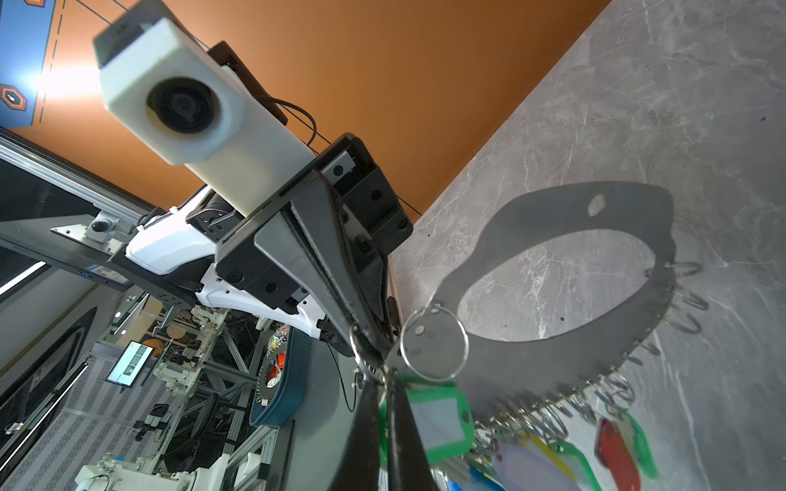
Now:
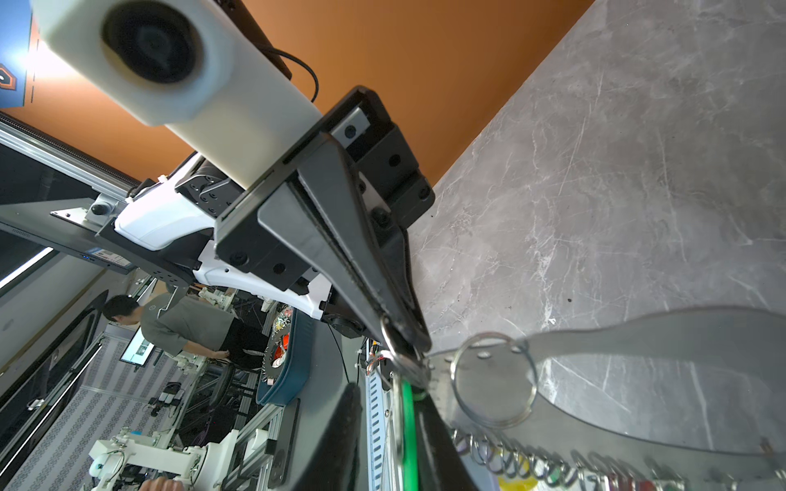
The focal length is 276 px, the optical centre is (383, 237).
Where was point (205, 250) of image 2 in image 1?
[207, 273]
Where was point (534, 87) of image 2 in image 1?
[524, 115]
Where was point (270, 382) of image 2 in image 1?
[264, 403]
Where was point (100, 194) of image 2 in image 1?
[100, 211]
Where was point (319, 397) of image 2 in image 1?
[315, 418]
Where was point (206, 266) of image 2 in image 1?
[207, 288]
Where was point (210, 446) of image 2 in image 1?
[199, 471]
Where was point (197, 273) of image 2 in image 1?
[199, 295]
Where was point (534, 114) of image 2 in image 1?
[525, 140]
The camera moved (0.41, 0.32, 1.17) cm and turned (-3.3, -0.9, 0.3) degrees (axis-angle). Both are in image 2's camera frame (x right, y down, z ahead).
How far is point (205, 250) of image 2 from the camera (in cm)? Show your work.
Match in image 1: (207, 273)
Lens distortion: small
Corrected for the turn = (207, 273) rotated by (3.3, 0.9, -0.3) degrees = (214, 258)
Disparity in x = 214 − 205 = 9 px, too small to triangulate
Depth by eye ≈ 40.9 cm
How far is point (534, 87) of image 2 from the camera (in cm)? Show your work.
Match in image 1: (524, 115)
Lens distortion: small, but non-square pixels can throw off triangulation
Depth by eye ≈ 50.4 cm
